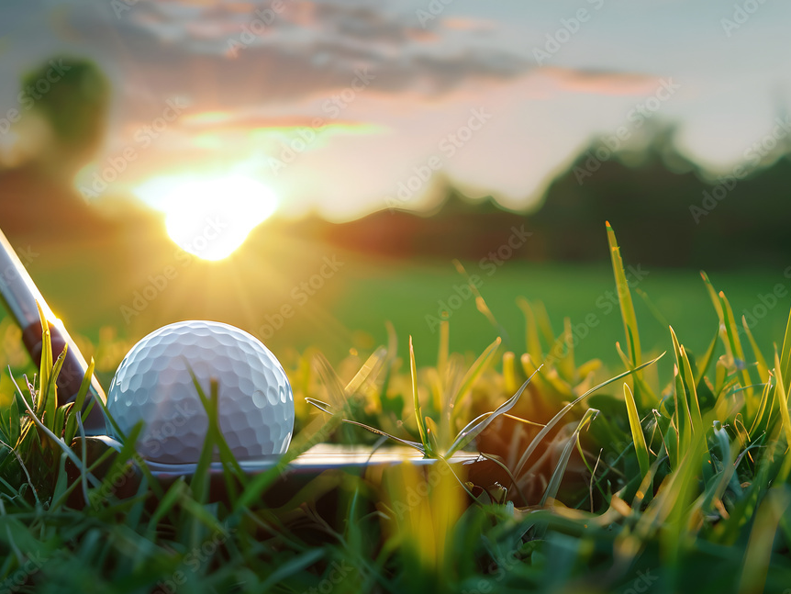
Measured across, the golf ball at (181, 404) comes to 4.5 cm.
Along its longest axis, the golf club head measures 8.8 cm.
